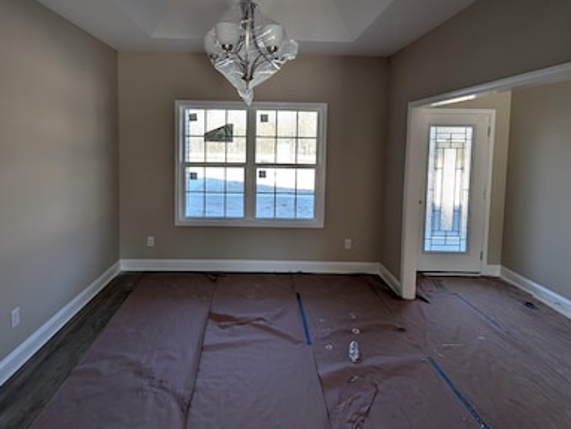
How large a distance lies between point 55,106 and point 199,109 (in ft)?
5.12

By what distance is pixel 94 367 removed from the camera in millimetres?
2473

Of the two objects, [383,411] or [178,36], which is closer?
[383,411]

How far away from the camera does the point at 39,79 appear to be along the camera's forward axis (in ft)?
7.49

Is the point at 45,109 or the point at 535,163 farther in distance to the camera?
the point at 535,163

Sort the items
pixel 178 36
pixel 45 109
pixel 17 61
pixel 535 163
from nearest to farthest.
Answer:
pixel 17 61
pixel 45 109
pixel 178 36
pixel 535 163

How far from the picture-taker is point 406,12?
2.42m

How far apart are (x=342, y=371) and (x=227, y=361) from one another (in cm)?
81

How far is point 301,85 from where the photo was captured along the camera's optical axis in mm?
3788

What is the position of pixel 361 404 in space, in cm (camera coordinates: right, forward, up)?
(44, 232, -110)

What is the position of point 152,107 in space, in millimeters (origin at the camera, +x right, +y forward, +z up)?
(-1541, 3711, 1258)

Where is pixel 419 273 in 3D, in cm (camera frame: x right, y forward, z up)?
(159, 446, -64)

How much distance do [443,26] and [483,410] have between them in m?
2.72

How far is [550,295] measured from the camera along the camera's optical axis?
3.74m

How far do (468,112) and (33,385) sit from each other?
4.64 metres

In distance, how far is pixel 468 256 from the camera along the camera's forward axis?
14.3ft

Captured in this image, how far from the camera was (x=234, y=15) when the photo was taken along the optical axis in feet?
7.70

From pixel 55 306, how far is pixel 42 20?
7.38ft

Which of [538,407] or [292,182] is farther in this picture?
[292,182]

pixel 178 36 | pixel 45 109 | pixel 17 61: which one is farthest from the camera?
pixel 178 36

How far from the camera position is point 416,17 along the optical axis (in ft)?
8.30

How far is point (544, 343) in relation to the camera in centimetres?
308

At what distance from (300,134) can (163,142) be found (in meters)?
1.60
